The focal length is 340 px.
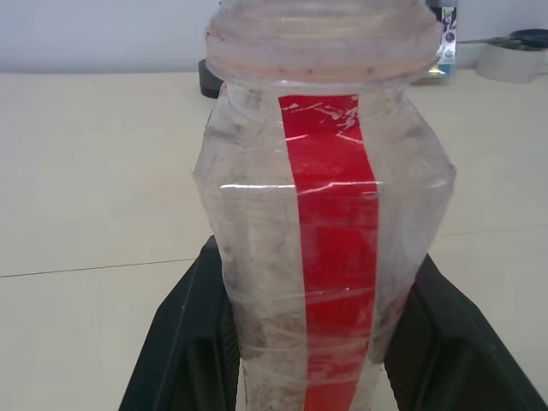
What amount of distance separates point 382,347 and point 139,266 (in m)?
0.163

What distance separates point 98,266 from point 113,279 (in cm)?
1.6

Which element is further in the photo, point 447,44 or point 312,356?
point 447,44

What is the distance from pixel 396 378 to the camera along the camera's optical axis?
0.226ft

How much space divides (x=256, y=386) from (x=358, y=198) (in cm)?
5.0

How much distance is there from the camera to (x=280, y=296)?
60 mm

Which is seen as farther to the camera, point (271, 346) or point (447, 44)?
point (447, 44)

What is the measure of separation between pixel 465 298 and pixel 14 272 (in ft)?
0.746

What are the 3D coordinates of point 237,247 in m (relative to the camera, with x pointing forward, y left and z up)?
(0.059, 0.007, -0.007)

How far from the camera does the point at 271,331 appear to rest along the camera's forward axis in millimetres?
64

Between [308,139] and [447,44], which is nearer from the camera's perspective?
[308,139]

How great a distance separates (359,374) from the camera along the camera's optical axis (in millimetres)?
71

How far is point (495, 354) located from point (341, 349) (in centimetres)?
2.7

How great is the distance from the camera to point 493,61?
50.0 cm

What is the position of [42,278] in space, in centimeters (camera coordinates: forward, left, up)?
(18.8, 13.3, -4.1)

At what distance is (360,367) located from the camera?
70 mm

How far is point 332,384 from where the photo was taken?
0.071 meters

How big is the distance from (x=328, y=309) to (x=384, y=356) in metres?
0.023

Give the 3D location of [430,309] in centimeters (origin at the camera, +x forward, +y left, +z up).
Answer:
(6.0, -2.8, -1.8)

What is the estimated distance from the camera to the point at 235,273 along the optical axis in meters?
0.062

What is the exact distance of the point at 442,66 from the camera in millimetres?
470
